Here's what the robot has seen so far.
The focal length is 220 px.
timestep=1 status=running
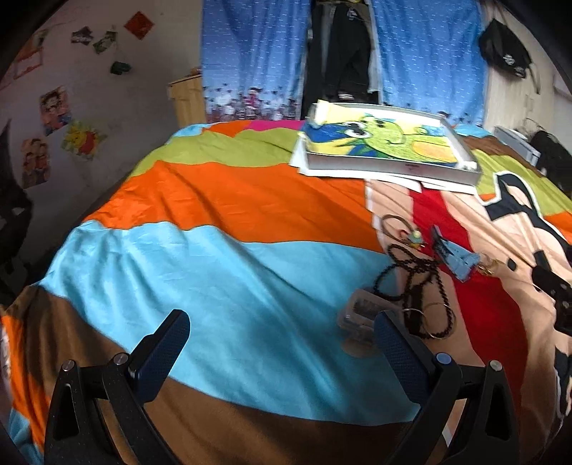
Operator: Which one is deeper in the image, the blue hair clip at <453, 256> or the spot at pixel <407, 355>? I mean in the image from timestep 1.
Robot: the blue hair clip at <453, 256>
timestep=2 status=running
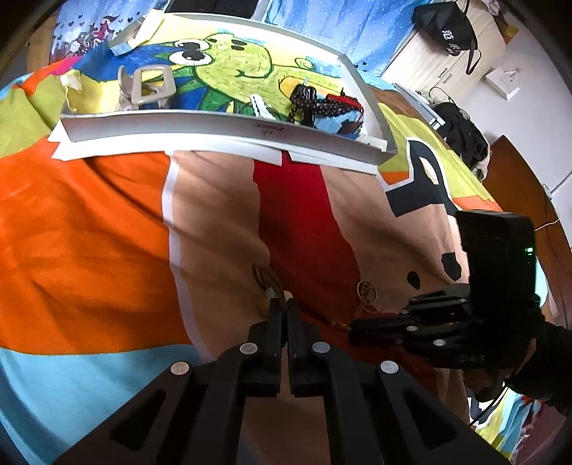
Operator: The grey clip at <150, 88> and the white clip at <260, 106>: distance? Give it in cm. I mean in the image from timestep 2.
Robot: 11.4 centimetres
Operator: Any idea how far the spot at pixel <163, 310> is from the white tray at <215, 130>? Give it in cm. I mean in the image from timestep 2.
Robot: 13.9 centimetres
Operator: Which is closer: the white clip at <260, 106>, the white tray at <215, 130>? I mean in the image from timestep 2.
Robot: the white tray
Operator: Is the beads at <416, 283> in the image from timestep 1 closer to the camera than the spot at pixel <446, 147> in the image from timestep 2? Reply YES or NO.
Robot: YES
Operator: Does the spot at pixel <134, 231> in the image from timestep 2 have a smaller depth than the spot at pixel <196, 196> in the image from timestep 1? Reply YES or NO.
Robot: YES
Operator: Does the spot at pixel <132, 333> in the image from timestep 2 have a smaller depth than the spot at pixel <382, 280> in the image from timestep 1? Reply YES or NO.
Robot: YES
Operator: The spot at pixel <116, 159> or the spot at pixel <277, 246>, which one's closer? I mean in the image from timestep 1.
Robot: the spot at pixel <277, 246>
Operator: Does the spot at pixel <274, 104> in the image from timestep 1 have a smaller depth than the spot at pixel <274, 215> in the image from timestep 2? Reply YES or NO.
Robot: NO
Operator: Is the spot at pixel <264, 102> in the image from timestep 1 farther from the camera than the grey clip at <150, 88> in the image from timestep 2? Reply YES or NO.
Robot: YES
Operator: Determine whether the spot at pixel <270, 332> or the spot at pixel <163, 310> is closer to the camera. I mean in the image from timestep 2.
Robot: the spot at pixel <270, 332>
